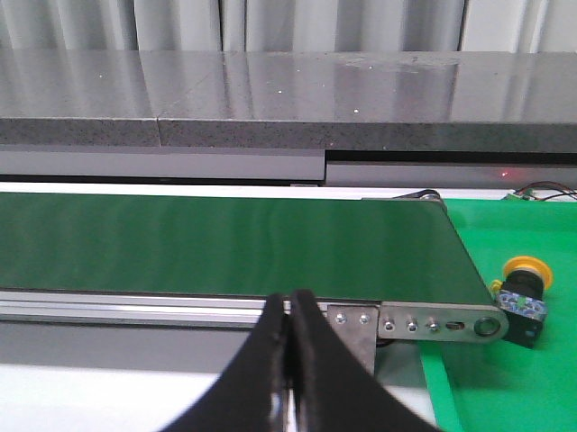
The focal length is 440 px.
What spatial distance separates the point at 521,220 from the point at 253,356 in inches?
19.28

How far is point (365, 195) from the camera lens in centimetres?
59.4

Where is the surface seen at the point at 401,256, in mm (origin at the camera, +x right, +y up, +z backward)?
(85, -38, -342)

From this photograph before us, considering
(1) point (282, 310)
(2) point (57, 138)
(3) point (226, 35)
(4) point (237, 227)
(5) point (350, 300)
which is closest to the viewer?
(1) point (282, 310)

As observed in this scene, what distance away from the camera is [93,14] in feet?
3.83

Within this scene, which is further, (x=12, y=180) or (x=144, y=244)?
(x=12, y=180)

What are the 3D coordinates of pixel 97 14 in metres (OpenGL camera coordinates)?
(-0.510, 0.505, -1.170)

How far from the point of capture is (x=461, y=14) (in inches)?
42.16

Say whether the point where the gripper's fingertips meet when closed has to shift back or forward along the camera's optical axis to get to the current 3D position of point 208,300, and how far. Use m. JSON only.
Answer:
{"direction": "forward", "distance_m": 0.184}

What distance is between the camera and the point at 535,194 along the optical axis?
0.57 m

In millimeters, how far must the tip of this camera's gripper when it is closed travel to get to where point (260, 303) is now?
187

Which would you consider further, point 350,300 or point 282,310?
point 350,300

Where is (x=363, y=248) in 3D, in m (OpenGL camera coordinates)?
(0.057, -0.034, -0.352)

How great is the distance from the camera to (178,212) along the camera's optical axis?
1.343 ft

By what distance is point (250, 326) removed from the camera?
31.4 centimetres

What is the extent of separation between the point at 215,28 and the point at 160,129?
0.67 m

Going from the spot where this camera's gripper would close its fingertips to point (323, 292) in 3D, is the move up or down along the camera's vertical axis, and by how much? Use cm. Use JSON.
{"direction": "down", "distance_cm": 2.7}

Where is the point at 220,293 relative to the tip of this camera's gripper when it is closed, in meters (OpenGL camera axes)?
(-0.050, -0.028, -0.187)

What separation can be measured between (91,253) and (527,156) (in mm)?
537

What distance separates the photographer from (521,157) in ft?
1.94

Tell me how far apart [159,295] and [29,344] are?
144mm

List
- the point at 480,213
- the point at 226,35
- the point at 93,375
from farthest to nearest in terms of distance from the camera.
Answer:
1. the point at 226,35
2. the point at 480,213
3. the point at 93,375

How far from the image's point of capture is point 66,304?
12.38 inches

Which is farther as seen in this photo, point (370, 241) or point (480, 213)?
point (480, 213)

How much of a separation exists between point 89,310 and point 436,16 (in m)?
1.06

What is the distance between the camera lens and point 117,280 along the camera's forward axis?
0.32 metres

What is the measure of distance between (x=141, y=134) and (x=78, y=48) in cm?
76.8
